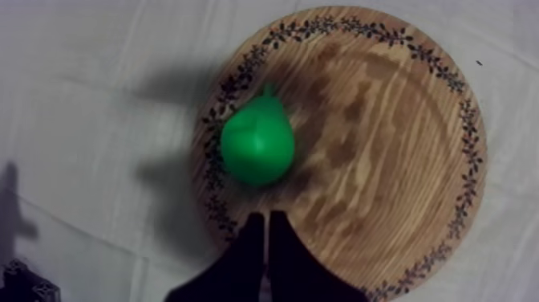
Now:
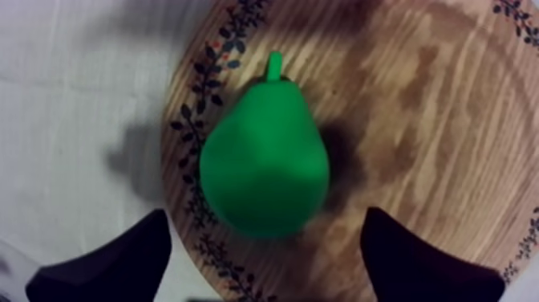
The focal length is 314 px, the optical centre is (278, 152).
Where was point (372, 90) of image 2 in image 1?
[326, 107]
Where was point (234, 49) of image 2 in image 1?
[245, 78]
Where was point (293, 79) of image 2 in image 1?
[278, 98]
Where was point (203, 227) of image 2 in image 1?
[213, 190]
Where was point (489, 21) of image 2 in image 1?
[408, 64]
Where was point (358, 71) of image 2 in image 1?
[318, 96]
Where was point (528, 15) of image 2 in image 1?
[439, 59]
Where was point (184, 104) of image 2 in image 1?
[212, 107]
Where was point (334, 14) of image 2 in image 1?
[305, 62]
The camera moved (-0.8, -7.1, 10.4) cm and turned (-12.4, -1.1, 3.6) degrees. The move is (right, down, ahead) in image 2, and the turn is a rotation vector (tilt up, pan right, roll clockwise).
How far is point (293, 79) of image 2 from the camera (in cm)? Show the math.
Match in image 1: (278, 98)
Lens distortion: small
Without the rotation = (278, 98) rotated by (12.4, 1.1, -3.6) degrees = (278, 24)
Shift in y = 24 − 79 = -55 px
Pixels from centre = 24 − 152 = -128 px
Depth = (focal length × move down − pixels from centre × move ahead) ÷ shift = (314 × (-7.1) − (-128) × 10.4) ÷ (-55) = (-2229.4 − (-1331.2)) ÷ (-55) = -898.2 ÷ (-55) = 16.3 cm
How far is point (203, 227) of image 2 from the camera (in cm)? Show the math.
Match in image 1: (213, 190)
Lens distortion: small
Without the rotation = (213, 190) rotated by (12.4, 1.1, -3.6) degrees = (220, 126)
Shift in y = 126 − 227 = -101 px
Pixels from centre = 126 − 152 = -26 px
Depth = (focal length × move down − pixels from centre × move ahead) ÷ shift = (314 × (-7.1) − (-26) × 10.4) ÷ (-101) = (-2229.4 − (-270.4)) ÷ (-101) = -1959 ÷ (-101) = 19.4 cm
